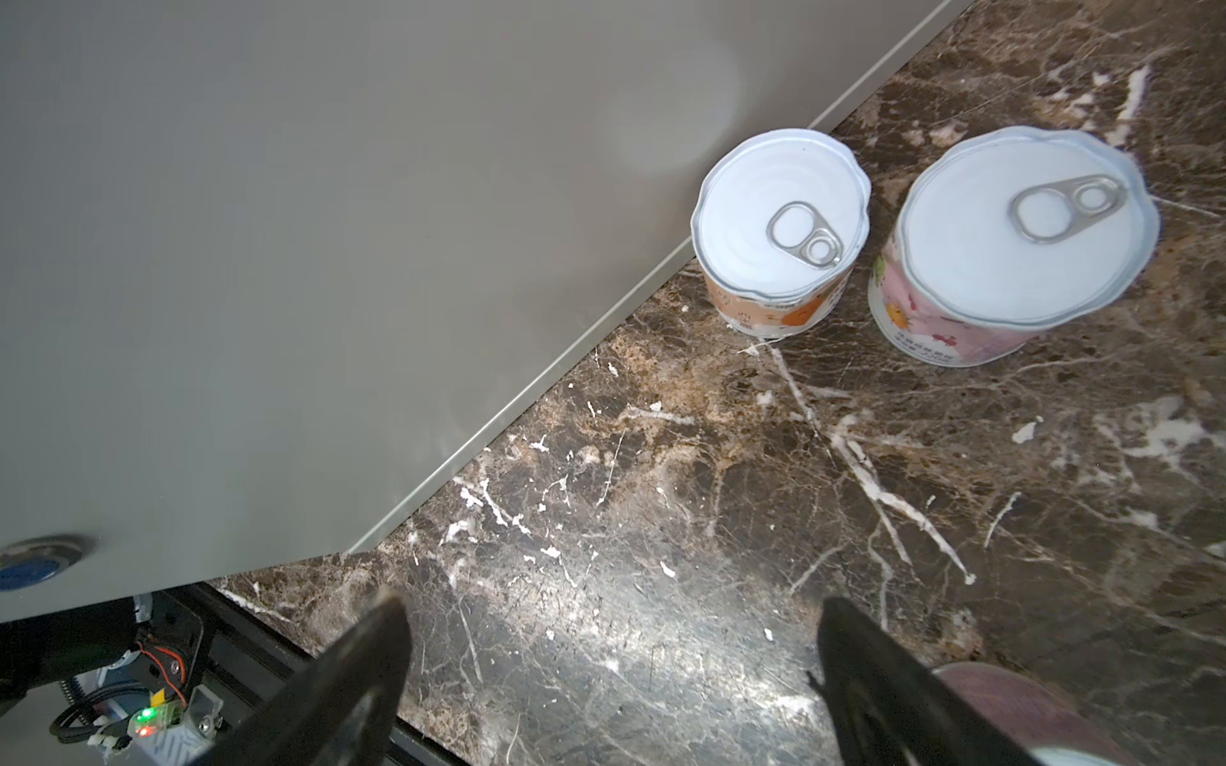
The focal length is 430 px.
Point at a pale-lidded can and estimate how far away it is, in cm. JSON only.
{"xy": [781, 214], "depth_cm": 18.8}
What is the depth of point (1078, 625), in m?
0.180
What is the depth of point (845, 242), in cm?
17.9
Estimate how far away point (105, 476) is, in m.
0.137
